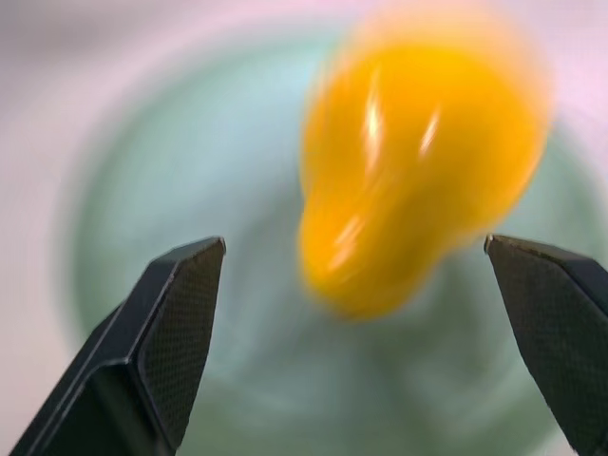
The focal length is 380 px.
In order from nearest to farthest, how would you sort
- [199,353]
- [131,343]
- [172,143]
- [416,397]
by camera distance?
1. [131,343]
2. [199,353]
3. [416,397]
4. [172,143]

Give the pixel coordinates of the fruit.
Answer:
(418, 162)

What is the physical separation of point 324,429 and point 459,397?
4.5cm

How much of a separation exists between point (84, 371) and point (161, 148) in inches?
4.58

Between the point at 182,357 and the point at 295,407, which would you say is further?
the point at 295,407

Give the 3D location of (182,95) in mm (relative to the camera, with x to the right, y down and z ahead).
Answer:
(-51, -58, 164)

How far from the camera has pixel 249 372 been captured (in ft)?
0.422

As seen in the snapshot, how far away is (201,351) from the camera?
8.3 cm

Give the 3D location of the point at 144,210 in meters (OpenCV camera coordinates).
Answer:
(-0.060, -0.007, 0.145)

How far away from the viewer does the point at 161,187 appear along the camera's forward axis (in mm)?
149

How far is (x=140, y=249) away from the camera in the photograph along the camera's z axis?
0.449ft

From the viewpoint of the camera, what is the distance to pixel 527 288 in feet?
0.275

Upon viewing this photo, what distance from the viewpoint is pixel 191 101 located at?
163mm

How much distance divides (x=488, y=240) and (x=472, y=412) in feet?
0.193

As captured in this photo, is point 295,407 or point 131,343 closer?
point 131,343

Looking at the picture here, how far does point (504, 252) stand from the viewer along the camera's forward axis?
0.093m

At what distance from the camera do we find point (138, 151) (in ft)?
0.513

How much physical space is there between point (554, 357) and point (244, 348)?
0.092m
